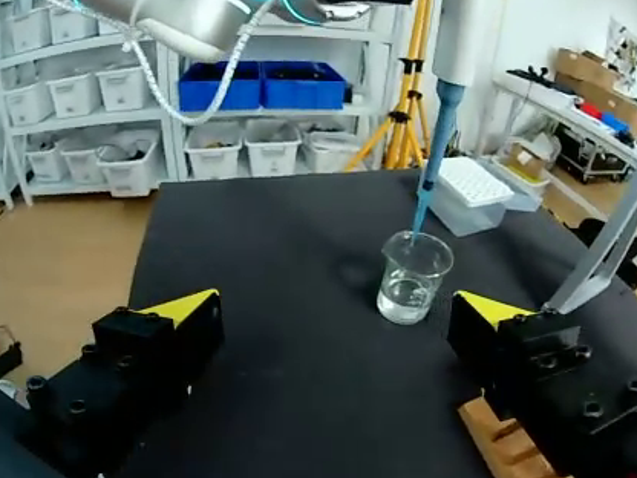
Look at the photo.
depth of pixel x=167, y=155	158 cm.
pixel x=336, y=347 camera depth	31 cm.
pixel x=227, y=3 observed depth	28 cm.
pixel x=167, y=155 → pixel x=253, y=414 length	165 cm.
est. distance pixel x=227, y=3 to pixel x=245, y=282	32 cm.
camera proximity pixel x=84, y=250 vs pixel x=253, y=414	Pixel x=253, y=414.
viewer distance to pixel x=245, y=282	37 cm.
